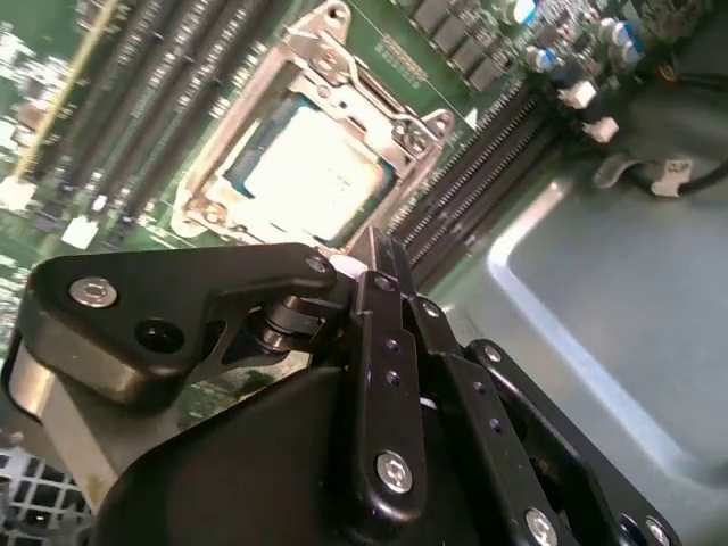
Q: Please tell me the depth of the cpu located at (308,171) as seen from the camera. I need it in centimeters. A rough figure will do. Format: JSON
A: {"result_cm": 17}
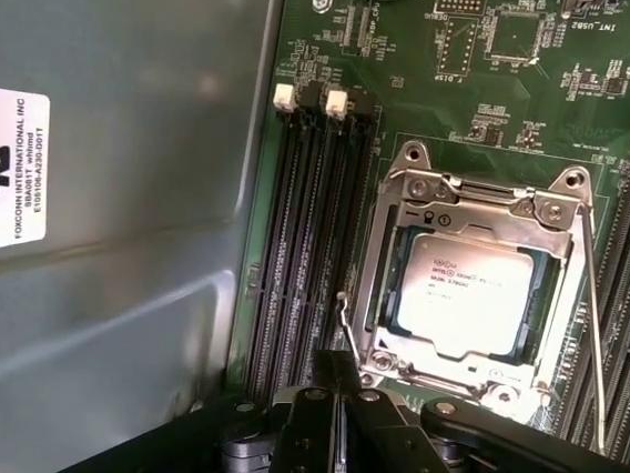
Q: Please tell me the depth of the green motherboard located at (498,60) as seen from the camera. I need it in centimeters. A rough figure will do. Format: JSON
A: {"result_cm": 16}
